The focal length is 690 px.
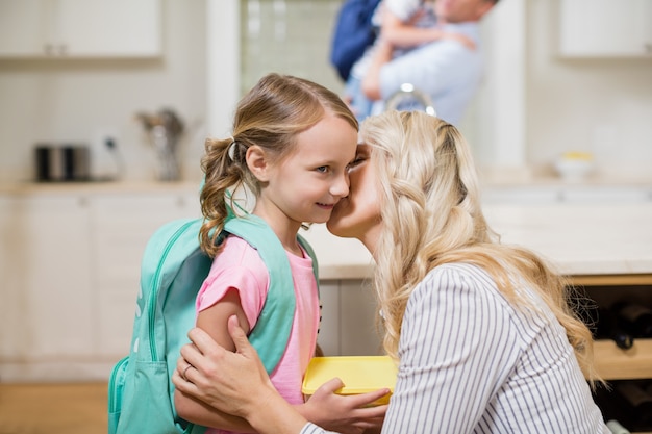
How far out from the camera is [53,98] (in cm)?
432

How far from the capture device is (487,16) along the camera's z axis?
419 centimetres

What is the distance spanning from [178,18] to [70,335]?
2024 mm

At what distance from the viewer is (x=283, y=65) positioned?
4.40m

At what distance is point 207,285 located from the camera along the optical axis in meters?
1.09

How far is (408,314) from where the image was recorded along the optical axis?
1.00 meters

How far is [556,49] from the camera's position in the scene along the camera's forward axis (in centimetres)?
442

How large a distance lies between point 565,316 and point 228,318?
54 centimetres

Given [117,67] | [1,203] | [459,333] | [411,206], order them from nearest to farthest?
[459,333], [411,206], [1,203], [117,67]

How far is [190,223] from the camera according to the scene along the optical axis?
1.21m

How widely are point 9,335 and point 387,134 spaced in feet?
10.7

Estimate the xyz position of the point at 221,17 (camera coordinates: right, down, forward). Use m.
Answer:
(-0.61, -1.17, 4.03)

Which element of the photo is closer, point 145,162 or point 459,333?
point 459,333

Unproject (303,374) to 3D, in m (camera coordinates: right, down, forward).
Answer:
(-0.04, 0.27, 1.17)

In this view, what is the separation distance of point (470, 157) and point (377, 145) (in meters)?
0.16

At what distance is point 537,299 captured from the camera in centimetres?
104

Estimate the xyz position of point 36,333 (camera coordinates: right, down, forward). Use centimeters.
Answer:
(-158, 64, 377)

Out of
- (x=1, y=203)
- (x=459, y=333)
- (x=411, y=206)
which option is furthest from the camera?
(x=1, y=203)

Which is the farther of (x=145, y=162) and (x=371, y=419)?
(x=145, y=162)

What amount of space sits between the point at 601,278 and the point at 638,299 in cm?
39

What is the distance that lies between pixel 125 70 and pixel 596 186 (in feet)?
9.54

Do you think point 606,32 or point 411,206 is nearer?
point 411,206

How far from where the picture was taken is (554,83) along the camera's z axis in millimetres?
4543
